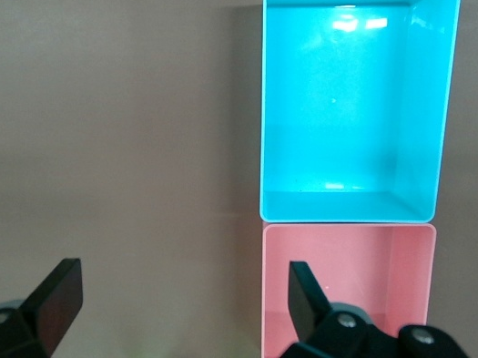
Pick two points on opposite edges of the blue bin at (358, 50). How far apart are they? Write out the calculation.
Actual size ≈ 25.1 cm
Opposite edges: (262, 97), (447, 100)
Apparent size = √((447 - 262)² + (100 - 97)²) = 185 px
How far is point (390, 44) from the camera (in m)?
0.539
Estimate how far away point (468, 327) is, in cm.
61.9
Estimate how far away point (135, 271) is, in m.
0.629
